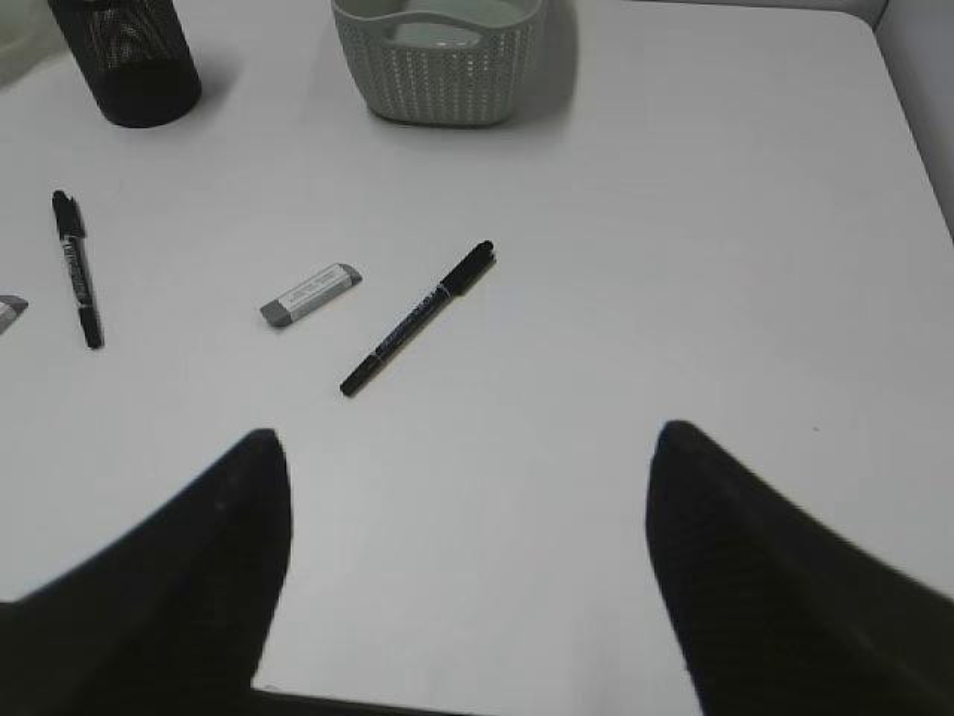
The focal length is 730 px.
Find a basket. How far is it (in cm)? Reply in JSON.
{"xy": [452, 63], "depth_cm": 49.2}
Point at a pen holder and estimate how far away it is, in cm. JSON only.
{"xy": [127, 44], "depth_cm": 50.2}
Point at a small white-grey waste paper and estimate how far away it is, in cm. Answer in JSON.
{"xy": [339, 276], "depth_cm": 45.2}
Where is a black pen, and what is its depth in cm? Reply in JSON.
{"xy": [479, 260], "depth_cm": 46.1}
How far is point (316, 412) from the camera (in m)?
0.407
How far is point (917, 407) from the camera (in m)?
0.408
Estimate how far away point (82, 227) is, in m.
0.491
